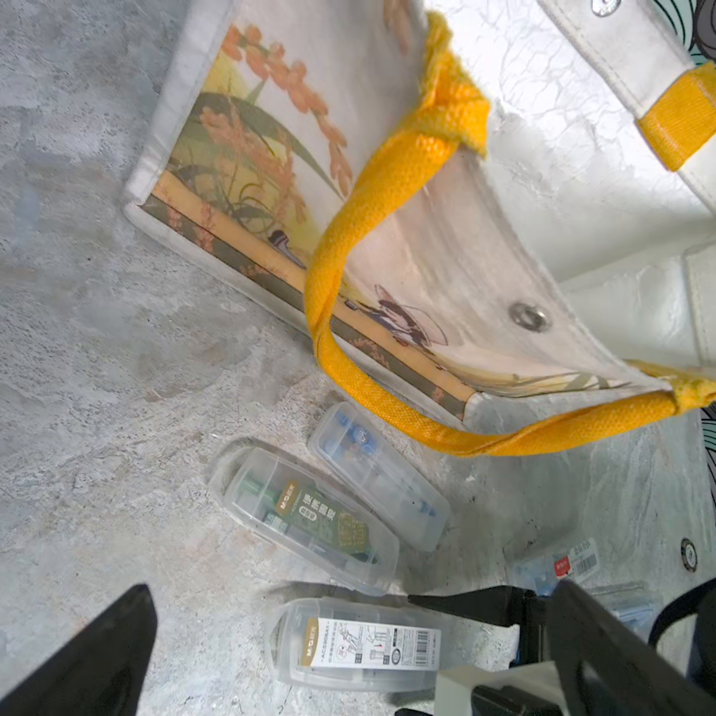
### How far are the pincers' tips from the bag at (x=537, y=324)? Measure in inches.
3.9 inches

### Do I correct left or right to get aligned with the yellow handle strap at (x=445, y=123)?
right

### wrist camera vertical offset from the tool axis to the yellow handle strap at (x=445, y=123)
Measure in inches.
up 3.7 inches

